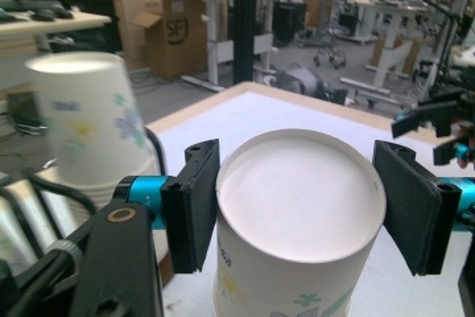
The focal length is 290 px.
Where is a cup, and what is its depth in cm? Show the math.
Position in the image: (86, 105)
Edges: (71, 54), (110, 181)
Apparent span = √((110 − 71)² + (181 − 54)²) = 133 px
Real span ≈ 9.1 cm
Depth = focal length × real span / apparent span = 290 × 9.1 / 133 = 19.8 cm
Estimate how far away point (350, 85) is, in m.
2.732
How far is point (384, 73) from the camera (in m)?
2.540
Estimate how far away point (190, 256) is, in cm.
8.0
